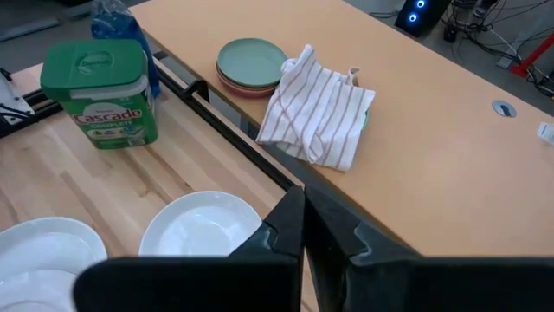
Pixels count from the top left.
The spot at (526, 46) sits 2.252 m from the camera.
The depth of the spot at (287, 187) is 0.619 m.
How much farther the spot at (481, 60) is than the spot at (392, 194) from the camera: 1.732 m.
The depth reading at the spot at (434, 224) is 0.622 m.
